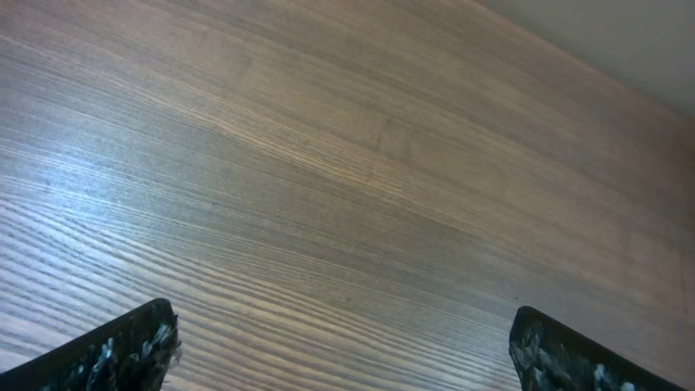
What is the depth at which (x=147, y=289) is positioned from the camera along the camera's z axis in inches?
10.98

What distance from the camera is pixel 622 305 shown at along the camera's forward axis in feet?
1.433

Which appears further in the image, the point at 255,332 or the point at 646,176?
the point at 646,176

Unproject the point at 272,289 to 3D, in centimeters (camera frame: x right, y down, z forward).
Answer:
(-6.7, 8.2, 31.0)

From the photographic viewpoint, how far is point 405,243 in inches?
14.44

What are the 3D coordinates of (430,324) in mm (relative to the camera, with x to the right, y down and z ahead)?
(81, 126, 347)

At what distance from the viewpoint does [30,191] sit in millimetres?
275

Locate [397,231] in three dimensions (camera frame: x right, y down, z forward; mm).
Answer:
(52, 37, 368)

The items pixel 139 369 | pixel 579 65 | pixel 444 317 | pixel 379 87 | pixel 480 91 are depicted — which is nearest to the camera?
pixel 139 369

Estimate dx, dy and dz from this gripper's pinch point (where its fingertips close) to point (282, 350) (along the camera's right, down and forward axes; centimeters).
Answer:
(-5.4, 9.6, 20.1)

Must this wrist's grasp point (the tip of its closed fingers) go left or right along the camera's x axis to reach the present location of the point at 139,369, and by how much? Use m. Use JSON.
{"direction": "left", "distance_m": 0.048}

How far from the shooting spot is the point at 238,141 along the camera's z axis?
345 mm

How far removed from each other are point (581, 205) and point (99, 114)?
0.567 meters

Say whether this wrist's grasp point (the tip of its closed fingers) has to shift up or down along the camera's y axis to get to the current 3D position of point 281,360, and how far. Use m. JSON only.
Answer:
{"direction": "down", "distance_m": 0.103}

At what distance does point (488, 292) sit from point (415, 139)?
0.190 meters

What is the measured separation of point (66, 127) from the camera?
0.299 meters

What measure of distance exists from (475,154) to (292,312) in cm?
29.0

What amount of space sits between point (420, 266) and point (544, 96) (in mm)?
352

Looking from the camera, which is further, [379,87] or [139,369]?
[379,87]

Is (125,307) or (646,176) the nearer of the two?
(125,307)

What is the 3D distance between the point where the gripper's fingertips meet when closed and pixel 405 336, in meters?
0.265

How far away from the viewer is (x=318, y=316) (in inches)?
12.40

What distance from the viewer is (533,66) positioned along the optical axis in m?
0.539

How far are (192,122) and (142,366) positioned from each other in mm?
295

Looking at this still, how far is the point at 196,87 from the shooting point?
349 mm

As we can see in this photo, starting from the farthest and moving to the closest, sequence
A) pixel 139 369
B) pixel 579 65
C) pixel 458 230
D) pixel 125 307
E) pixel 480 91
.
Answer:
pixel 579 65 → pixel 480 91 → pixel 458 230 → pixel 125 307 → pixel 139 369

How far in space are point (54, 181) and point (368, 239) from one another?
0.898ft
